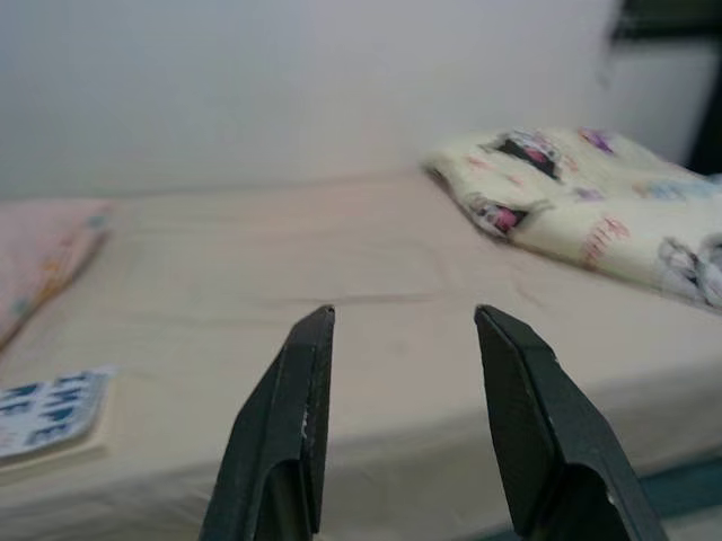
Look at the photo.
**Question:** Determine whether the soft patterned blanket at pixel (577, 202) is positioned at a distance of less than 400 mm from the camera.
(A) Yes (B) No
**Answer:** B

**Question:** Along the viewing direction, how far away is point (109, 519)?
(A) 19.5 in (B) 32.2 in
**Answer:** A

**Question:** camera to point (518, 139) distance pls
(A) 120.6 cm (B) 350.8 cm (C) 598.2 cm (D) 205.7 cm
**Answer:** A

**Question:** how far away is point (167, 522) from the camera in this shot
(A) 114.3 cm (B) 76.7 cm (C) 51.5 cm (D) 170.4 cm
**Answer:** C

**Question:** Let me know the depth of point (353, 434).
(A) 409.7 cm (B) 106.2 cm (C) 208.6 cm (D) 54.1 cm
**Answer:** D

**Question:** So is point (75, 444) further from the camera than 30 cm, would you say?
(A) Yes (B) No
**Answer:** A

